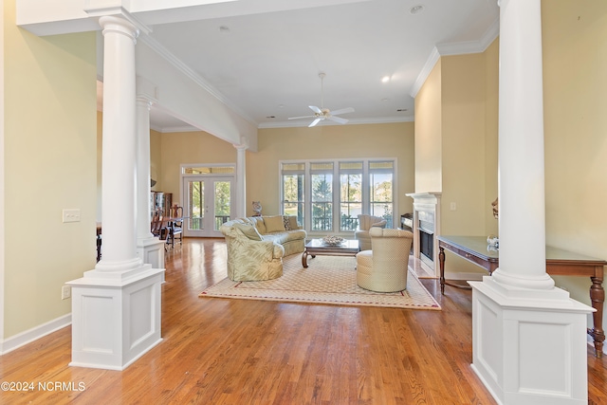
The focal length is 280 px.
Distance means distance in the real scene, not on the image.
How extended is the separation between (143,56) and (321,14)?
2485 mm

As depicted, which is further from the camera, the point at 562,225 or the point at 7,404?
the point at 562,225

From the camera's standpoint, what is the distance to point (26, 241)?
2.46 m

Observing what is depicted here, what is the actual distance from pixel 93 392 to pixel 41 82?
8.73 feet

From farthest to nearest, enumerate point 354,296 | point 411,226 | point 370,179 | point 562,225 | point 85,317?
1. point 370,179
2. point 411,226
3. point 354,296
4. point 562,225
5. point 85,317

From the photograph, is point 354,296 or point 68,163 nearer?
point 68,163

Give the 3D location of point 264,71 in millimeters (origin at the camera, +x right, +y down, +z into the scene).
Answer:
(-711, -2366, 5035)

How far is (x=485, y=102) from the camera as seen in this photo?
426 centimetres

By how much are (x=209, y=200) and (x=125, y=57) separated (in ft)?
23.7

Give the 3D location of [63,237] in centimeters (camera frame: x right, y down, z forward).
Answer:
(-238, 35, 275)

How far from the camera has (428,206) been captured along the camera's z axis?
16.5ft

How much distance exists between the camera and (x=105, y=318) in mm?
2088

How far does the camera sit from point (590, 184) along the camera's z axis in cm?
240

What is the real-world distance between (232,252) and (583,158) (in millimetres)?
4202

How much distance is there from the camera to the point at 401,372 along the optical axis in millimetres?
2041

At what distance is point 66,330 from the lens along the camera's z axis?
2.71 metres

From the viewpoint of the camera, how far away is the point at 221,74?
16.9 ft

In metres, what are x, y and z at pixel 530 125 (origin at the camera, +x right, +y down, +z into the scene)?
(1.41, -0.48, 1.73)

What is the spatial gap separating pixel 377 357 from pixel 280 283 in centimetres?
219

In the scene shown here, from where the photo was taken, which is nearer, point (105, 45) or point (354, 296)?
point (105, 45)

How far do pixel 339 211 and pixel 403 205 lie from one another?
6.06 feet

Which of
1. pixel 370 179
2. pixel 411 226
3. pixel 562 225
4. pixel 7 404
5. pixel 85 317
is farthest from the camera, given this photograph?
pixel 370 179

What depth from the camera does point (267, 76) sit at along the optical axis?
523 centimetres
